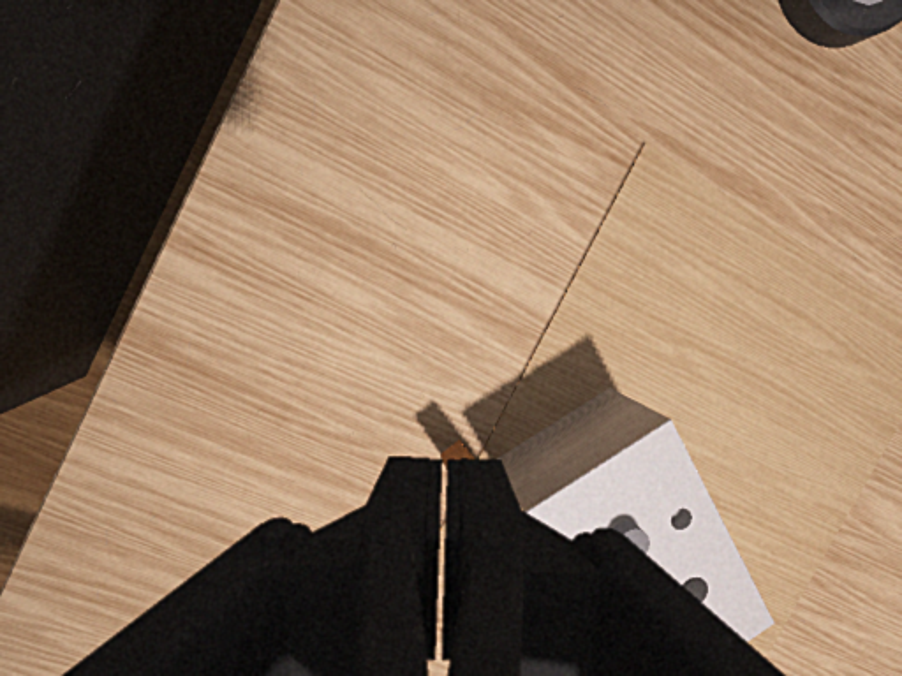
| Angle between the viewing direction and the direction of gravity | 13 deg |
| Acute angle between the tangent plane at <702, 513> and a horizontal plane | 0 deg |
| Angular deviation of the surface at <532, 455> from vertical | 0 deg |
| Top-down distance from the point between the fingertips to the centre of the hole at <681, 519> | 176 mm |
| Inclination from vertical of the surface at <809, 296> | 90 deg |
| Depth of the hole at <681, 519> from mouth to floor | 8 mm |
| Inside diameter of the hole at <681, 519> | 12 mm |
